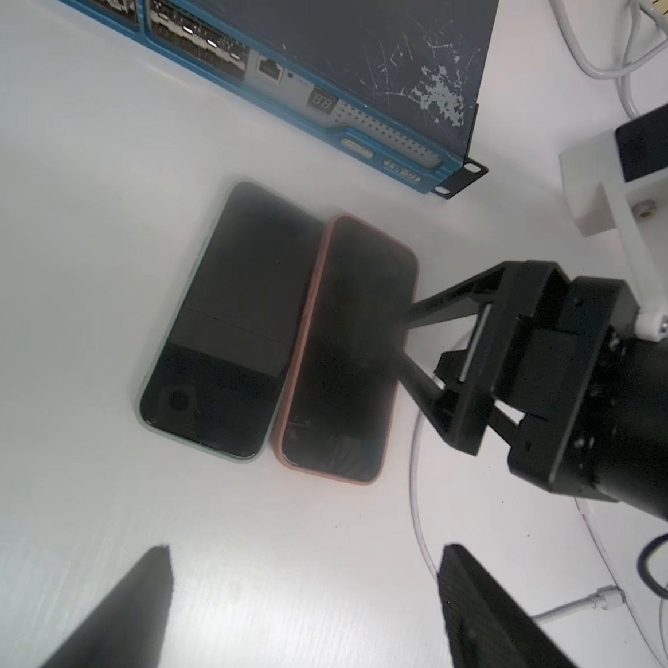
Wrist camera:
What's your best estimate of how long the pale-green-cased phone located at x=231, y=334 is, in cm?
14.7 centimeters

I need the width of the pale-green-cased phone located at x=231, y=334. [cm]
6.8 centimeters

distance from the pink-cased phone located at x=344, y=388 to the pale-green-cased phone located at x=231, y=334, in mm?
75 millimeters

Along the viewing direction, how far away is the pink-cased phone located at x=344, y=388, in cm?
23.6 centimeters

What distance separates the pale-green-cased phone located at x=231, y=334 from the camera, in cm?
21.9 centimeters

